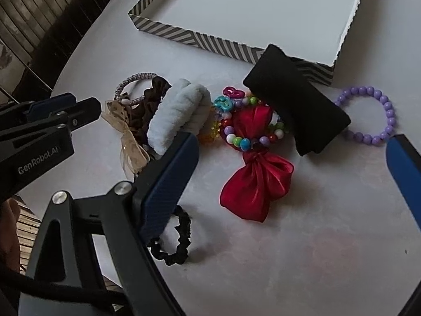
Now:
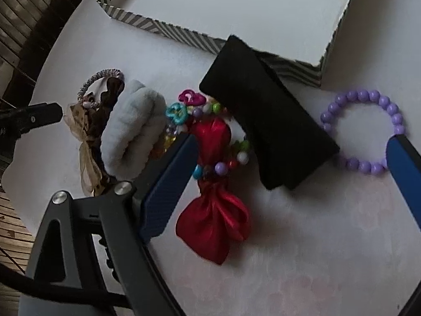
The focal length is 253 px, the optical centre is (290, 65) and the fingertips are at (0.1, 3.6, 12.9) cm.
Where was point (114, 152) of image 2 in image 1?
[168, 135]
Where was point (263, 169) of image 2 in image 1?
[299, 139]
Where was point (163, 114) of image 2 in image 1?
[208, 105]
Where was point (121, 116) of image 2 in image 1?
[174, 106]
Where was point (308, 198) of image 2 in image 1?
[327, 164]
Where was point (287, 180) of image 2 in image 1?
[317, 147]
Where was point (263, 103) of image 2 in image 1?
[298, 90]
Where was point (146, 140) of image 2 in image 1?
[195, 125]
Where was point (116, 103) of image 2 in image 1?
[163, 97]
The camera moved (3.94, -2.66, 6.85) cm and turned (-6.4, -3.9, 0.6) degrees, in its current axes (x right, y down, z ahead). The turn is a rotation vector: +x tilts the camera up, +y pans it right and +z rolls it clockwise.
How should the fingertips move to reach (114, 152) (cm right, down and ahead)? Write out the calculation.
Match in image 1: (168, 135)
Lens distortion: too large to triangulate
Depth by eye ≈ 15.2 cm
Right of the camera ≈ -13.6 cm
Down from the camera ≈ 6.7 cm
From the fingertips = (right, down, depth) - fingertips = (-13.6, 6.7, 15.2) - (0.1, 3.6, 12.9) = (-13.7, 3.1, 2.3) cm
Between the fingers? no
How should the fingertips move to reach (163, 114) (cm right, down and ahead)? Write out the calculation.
Match in image 1: (208, 105)
Lens distortion: too large to triangulate
Depth by eye ≈ 18.8 cm
Right of the camera ≈ -10.6 cm
Down from the camera ≈ 4.1 cm
From the fingertips = (right, down, depth) - fingertips = (-10.6, 4.1, 18.8) - (0.1, 3.6, 12.9) = (-10.7, 0.5, 5.9) cm
Between the fingers? no
